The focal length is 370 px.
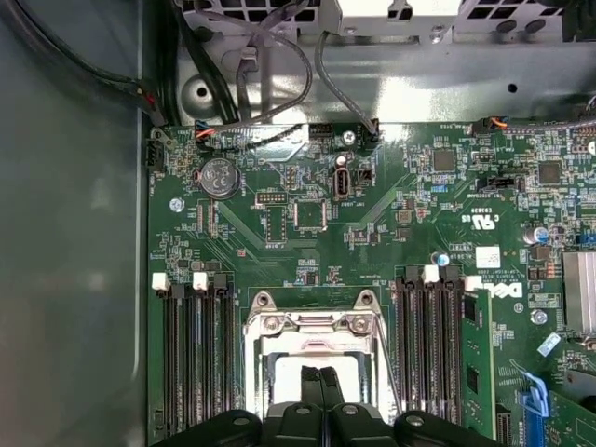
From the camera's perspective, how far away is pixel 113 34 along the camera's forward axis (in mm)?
169

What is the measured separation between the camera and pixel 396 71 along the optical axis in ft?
0.71

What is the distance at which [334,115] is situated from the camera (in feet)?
0.71

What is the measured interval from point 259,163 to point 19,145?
111 mm

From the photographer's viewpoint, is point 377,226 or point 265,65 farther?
point 265,65

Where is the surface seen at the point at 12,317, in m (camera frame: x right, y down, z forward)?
(-0.086, 0.027, 0.109)

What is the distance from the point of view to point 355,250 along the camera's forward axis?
199 mm

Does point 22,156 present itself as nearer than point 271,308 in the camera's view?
Yes

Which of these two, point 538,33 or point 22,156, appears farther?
point 538,33

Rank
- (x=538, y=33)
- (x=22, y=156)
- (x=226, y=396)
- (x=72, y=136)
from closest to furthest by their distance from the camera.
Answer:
1. (x=22, y=156)
2. (x=72, y=136)
3. (x=226, y=396)
4. (x=538, y=33)

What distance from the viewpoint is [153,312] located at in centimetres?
19.6

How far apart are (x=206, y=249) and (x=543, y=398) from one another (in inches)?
7.35

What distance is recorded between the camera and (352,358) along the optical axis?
7.41 inches

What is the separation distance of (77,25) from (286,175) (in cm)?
11.1

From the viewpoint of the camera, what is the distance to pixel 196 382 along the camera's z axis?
0.19m

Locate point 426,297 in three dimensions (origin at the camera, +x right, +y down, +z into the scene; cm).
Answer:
(6.7, 3.6, 19.3)

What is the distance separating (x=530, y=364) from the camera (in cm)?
19.5

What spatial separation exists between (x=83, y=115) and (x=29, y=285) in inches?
2.78

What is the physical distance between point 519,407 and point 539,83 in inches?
7.28

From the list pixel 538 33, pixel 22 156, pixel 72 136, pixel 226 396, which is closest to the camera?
pixel 22 156

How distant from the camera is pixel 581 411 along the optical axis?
0.16 m

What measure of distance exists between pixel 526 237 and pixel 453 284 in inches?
2.11

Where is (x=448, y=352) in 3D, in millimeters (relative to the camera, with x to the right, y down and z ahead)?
(79, 65, 192)
